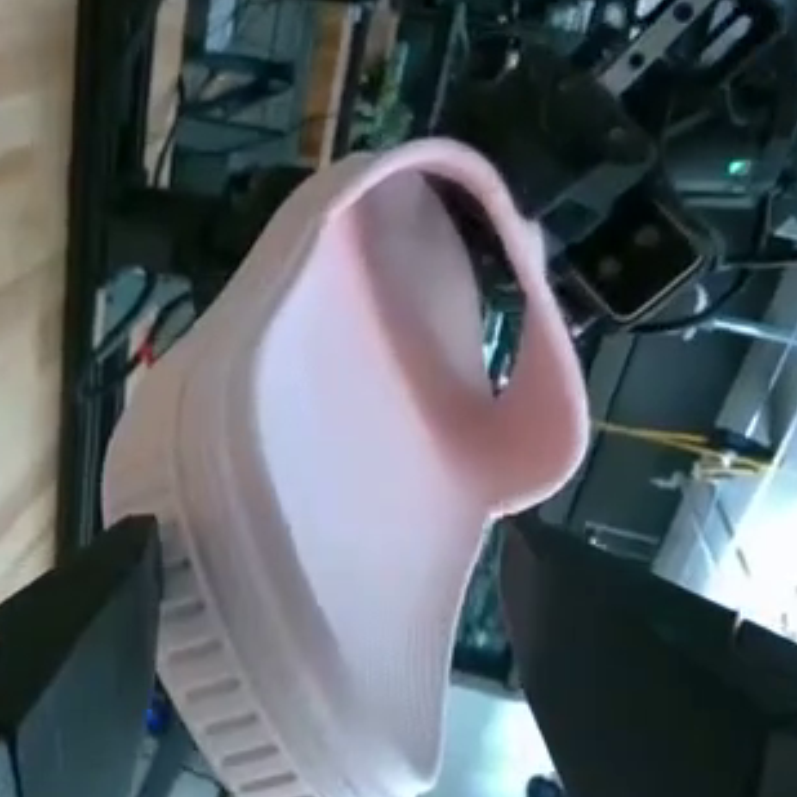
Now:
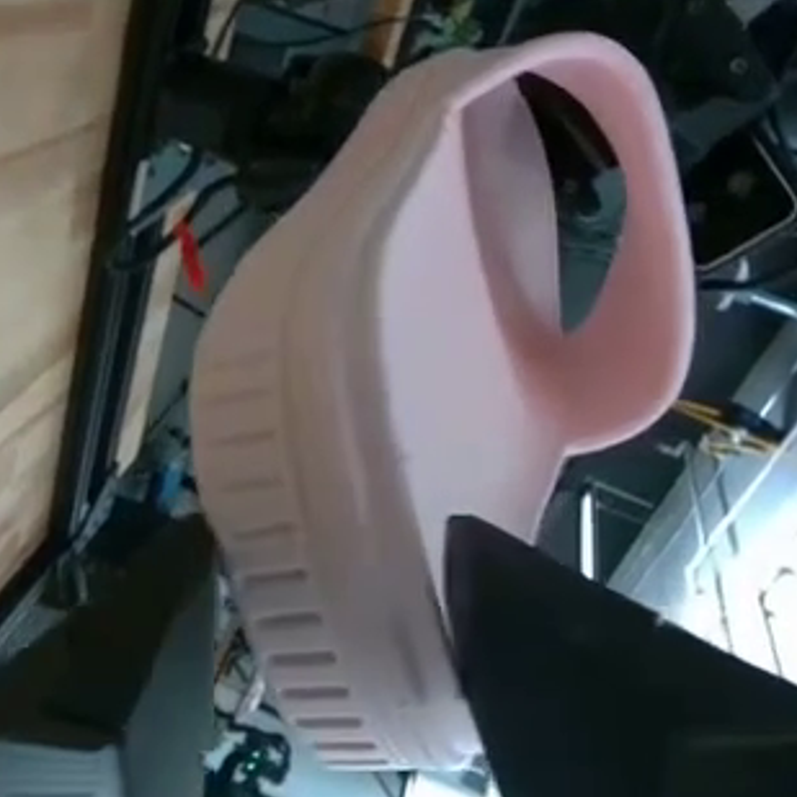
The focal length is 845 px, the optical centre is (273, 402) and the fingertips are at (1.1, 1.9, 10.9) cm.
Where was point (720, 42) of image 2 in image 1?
[595, 116]
